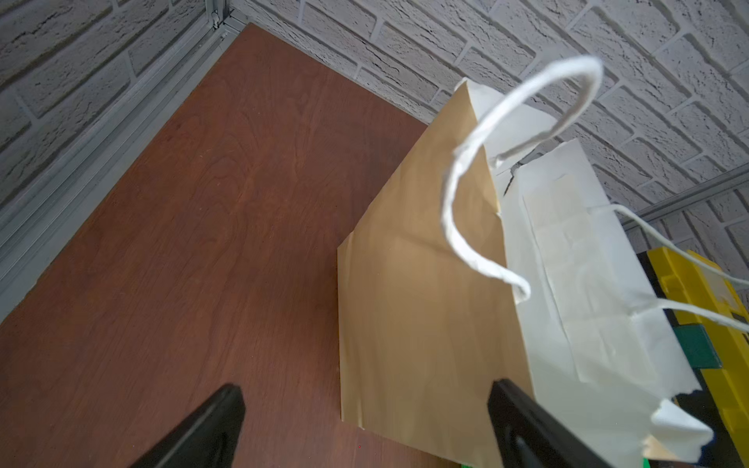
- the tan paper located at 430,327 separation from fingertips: 0.09 metres.
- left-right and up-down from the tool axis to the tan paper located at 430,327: Right 0.04 metres, then down 0.04 metres.
